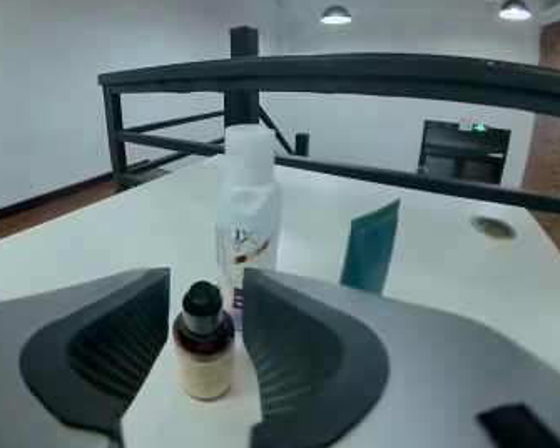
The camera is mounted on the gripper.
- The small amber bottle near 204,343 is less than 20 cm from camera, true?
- Yes
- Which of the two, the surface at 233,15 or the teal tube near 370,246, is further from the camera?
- The surface at 233,15
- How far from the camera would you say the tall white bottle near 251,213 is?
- 13.6 cm
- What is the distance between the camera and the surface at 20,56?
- 91.3 cm
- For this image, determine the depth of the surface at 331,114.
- 506.3 cm
